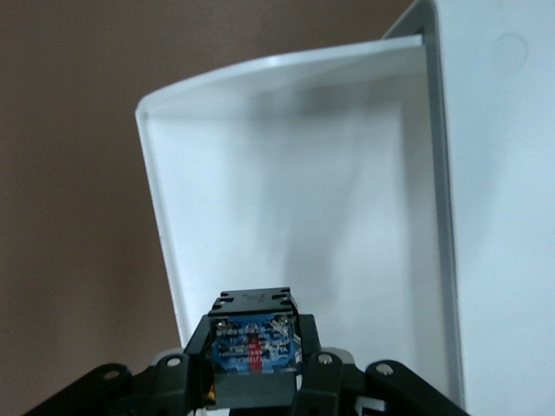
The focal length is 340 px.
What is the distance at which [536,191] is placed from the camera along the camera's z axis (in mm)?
158

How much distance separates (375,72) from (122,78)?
0.333 m

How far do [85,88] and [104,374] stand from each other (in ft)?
1.314

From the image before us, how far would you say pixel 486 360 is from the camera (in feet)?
0.556

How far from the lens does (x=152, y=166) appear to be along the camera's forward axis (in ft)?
0.669

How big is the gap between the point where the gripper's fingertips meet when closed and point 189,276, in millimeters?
80

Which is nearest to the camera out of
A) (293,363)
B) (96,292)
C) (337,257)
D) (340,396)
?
(340,396)

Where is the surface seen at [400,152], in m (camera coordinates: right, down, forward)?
(0.078, -0.037, 0.218)

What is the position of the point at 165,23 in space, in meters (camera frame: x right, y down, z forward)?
(-0.136, -0.221, 0.396)

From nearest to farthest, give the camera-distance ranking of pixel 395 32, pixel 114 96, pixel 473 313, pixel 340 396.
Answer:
pixel 340 396 → pixel 473 313 → pixel 395 32 → pixel 114 96

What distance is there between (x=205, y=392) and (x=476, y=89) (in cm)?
17.3

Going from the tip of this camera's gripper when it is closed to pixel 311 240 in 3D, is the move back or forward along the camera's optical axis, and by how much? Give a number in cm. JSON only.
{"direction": "forward", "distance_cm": 6.8}

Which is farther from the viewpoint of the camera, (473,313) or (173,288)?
(173,288)

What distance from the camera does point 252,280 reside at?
0.771 ft

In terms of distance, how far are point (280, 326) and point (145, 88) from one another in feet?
1.214

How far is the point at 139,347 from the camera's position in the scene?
1.486 feet

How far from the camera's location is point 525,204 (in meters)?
0.159

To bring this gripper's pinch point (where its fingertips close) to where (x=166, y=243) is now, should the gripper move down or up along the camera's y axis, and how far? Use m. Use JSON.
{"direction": "up", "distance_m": 0.037}

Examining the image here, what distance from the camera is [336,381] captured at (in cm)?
10.2

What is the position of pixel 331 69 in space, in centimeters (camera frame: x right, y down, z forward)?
(2.8, -7.5, 18.1)

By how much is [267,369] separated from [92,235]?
377mm

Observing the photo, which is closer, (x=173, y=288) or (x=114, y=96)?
(x=173, y=288)

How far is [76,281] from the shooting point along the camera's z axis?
43.7 centimetres

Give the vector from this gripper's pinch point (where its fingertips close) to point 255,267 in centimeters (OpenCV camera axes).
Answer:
(-0.6, -1.9, 7.0)

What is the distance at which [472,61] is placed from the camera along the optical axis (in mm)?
148

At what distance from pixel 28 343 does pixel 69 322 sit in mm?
64

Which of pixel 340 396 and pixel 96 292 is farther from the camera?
pixel 96 292
